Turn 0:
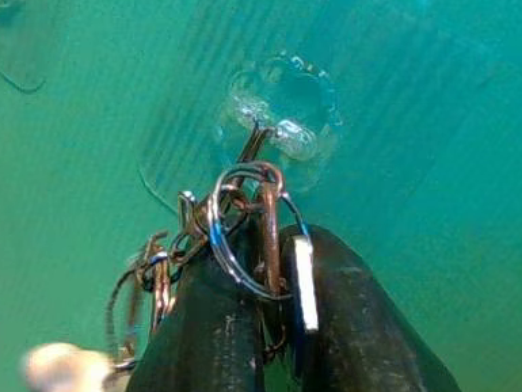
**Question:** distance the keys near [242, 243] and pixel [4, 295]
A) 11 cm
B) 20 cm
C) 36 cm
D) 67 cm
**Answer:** A

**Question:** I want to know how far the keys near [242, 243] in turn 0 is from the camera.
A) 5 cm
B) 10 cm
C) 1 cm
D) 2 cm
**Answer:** B

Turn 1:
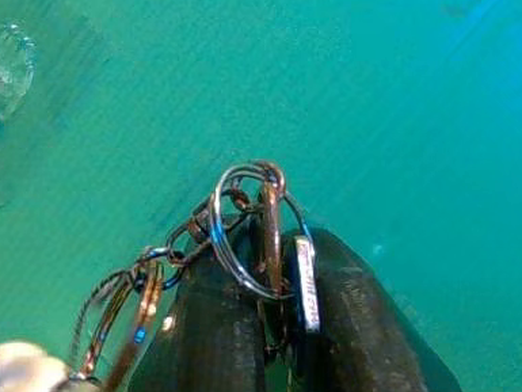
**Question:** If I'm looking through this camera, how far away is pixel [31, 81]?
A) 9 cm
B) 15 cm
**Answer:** B

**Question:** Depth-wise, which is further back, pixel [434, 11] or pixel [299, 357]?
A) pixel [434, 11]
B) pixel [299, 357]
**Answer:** A

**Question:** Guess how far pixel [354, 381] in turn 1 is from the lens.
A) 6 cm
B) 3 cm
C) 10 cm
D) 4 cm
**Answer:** A

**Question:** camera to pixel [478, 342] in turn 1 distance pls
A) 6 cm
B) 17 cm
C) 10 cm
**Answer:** C

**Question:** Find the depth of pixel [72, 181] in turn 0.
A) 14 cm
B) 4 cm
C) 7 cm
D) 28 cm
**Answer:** A

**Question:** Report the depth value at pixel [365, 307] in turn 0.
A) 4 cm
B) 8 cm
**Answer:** B

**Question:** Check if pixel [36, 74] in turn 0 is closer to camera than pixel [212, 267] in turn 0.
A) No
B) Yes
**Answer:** A

